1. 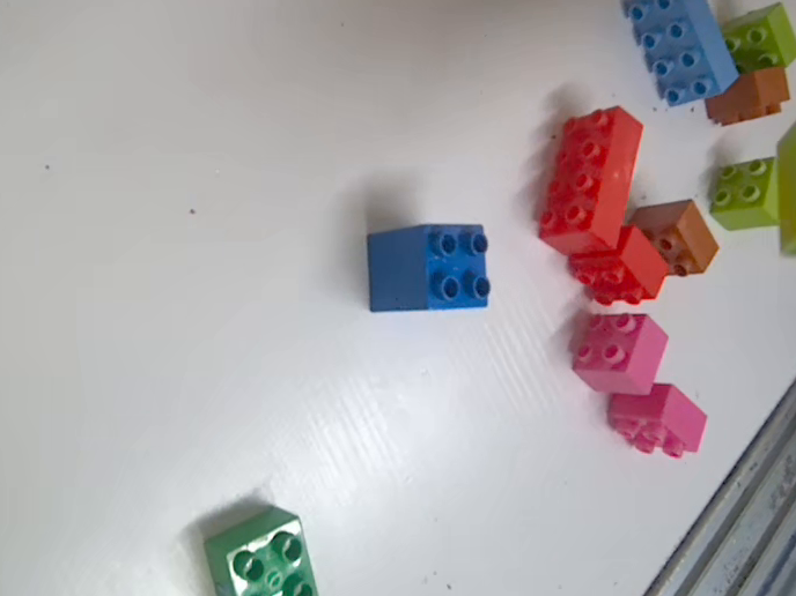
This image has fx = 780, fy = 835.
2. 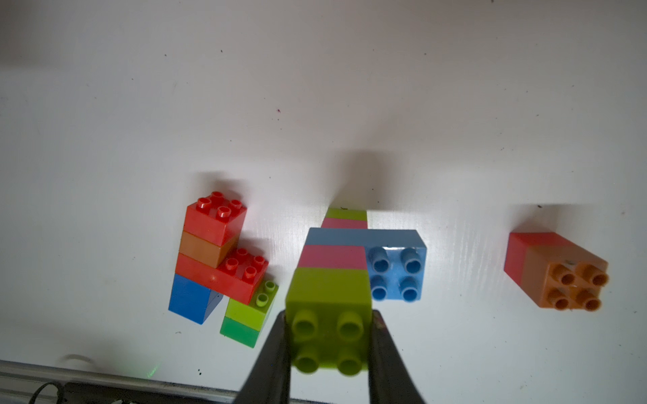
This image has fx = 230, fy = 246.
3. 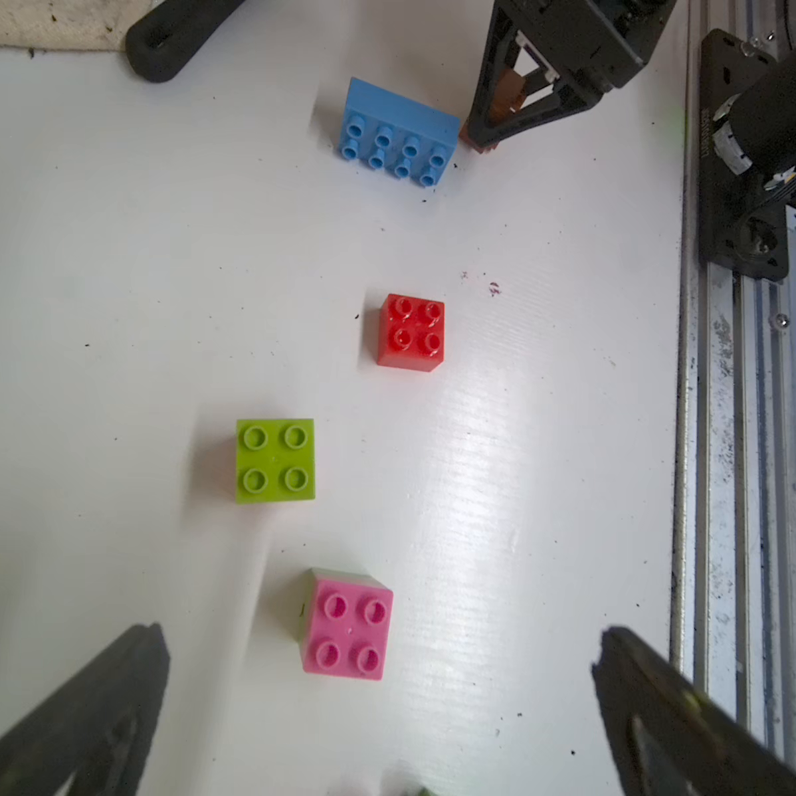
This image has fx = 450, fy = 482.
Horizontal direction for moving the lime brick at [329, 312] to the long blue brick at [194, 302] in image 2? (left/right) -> Left
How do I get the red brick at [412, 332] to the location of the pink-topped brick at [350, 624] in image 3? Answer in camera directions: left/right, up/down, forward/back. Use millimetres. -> Left 28 mm, down 115 mm and back 51 mm
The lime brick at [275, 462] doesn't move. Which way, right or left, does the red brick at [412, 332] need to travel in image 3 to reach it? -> Left
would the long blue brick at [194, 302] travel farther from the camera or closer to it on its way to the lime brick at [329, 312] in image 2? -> Closer
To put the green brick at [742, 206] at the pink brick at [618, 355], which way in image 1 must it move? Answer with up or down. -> Down
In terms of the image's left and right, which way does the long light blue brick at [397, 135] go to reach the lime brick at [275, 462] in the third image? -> Left
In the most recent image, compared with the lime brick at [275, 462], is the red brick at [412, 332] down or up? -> Up
